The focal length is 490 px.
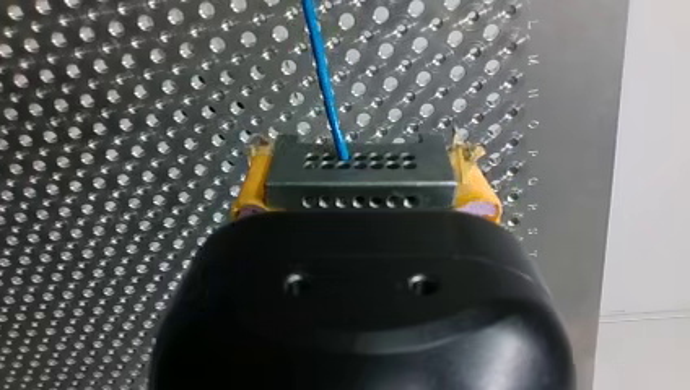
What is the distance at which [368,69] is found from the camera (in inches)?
11.78

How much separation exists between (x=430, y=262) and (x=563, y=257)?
1.018ft

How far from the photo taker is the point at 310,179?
12.2cm

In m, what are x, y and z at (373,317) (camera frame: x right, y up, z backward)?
(0.004, -0.017, -0.071)

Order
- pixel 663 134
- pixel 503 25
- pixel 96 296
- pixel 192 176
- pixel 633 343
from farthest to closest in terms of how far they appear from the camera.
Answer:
1. pixel 633 343
2. pixel 663 134
3. pixel 96 296
4. pixel 192 176
5. pixel 503 25

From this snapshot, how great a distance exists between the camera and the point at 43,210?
0.381m

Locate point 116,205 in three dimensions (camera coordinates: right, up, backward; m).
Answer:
(-0.173, -0.004, -0.371)

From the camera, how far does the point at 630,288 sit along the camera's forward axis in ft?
3.913

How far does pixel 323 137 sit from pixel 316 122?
1.1cm

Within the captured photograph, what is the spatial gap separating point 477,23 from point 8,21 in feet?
0.943

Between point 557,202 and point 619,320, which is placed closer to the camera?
point 557,202

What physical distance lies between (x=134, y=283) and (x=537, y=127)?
1.100 feet

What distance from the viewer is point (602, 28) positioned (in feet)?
0.892

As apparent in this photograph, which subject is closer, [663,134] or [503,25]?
[503,25]

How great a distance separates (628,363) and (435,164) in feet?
3.999

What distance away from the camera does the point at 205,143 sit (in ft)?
1.099

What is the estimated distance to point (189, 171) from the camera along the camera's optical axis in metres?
0.347

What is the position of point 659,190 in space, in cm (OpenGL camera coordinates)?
(67.9, 2.0, -105.1)

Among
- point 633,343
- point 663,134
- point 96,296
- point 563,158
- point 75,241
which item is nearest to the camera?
point 563,158

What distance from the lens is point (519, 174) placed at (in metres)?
0.323

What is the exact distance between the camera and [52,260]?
408 millimetres

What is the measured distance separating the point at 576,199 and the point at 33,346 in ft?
1.630
